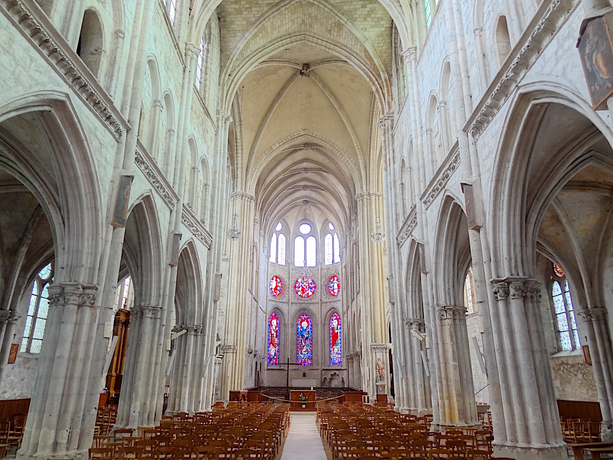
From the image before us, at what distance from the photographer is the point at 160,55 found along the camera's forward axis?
49.1ft

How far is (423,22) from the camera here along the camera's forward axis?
717 inches

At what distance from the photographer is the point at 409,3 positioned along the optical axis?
19219mm

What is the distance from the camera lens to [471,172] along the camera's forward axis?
11.8 metres

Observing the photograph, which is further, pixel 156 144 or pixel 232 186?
pixel 232 186

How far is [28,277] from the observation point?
17516 mm

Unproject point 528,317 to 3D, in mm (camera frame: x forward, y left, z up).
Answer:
(9766, -4640, -1833)

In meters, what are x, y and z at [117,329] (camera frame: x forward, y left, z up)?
(22.62, 9.13, -4.80)

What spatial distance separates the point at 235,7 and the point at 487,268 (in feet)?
61.9

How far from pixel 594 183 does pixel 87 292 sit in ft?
46.7

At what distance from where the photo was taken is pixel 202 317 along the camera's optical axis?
788 inches

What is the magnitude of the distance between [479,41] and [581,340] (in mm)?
11982

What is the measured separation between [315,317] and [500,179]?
139 feet

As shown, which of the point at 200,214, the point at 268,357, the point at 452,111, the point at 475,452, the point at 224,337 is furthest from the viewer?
the point at 268,357

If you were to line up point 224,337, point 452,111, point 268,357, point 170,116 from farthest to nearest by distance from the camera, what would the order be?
point 268,357
point 224,337
point 170,116
point 452,111

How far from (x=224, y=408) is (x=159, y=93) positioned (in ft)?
52.2

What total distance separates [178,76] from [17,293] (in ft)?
32.7

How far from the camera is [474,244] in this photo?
11.2 meters

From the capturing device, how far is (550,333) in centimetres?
1933

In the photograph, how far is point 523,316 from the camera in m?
9.73

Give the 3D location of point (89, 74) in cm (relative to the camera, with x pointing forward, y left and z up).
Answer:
(987, 457, 328)

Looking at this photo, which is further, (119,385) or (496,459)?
(119,385)

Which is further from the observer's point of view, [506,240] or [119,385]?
[119,385]
